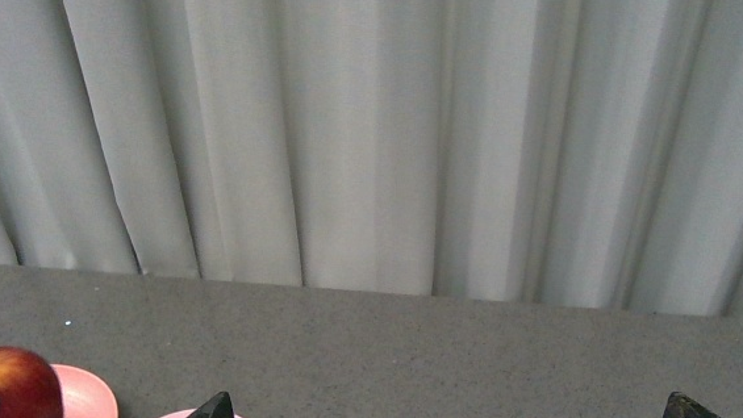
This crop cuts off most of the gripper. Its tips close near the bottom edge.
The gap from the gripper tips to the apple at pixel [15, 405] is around 385 mm.
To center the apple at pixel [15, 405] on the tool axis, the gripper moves 275 mm left and 184 mm down.
